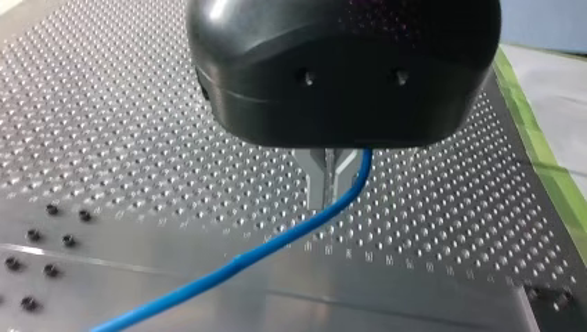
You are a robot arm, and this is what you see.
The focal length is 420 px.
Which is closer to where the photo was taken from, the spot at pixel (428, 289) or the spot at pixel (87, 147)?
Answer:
The spot at pixel (428, 289).
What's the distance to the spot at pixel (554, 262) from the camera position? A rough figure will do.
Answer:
441 mm.
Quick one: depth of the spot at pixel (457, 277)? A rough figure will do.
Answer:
405 mm.
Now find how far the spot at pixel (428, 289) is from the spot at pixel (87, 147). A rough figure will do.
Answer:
377 mm.
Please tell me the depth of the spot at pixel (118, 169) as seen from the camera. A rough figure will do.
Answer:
439 mm.
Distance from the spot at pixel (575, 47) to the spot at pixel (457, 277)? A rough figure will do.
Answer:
805 mm.
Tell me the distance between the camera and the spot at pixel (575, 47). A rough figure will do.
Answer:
936 mm.
